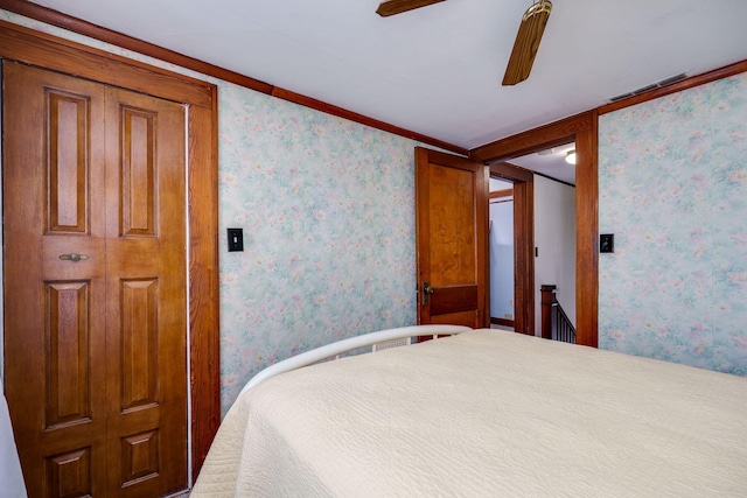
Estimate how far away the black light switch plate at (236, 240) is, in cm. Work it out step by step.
Edges: (235, 228), (235, 252)
Actual size: about 12.9 cm
Size in pixels = 252 - 228 = 24 px
Focal length: about 340 px
Distance from the camera = focal length * actual size / size in pixels = 340 * 12.9 / 24 = 182.8 cm
